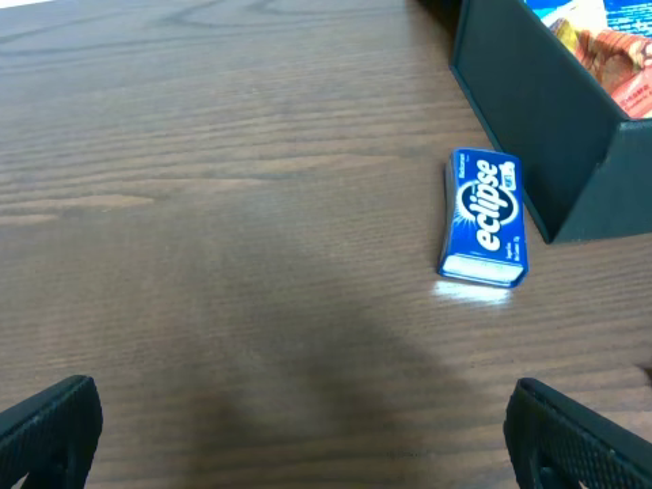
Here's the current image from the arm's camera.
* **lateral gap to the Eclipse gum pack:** right 9.4 cm
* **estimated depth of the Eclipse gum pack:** 22.2 cm
